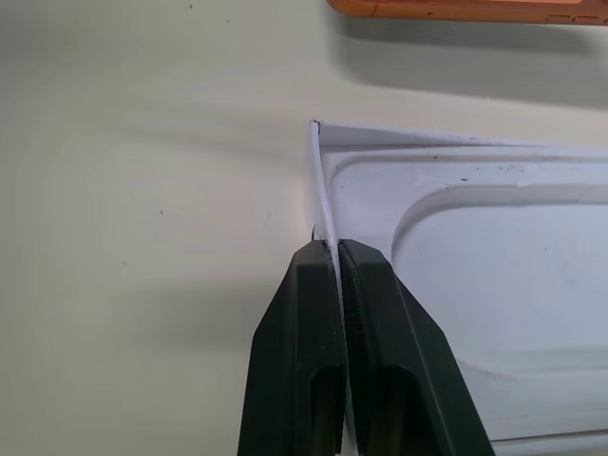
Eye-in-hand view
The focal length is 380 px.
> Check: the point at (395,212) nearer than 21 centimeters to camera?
yes
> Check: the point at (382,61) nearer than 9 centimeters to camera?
no
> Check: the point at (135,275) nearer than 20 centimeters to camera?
yes
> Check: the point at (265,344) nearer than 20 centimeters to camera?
yes
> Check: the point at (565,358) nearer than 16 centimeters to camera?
yes
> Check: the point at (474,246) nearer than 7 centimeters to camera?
no
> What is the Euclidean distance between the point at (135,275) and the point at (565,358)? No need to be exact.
12 centimeters
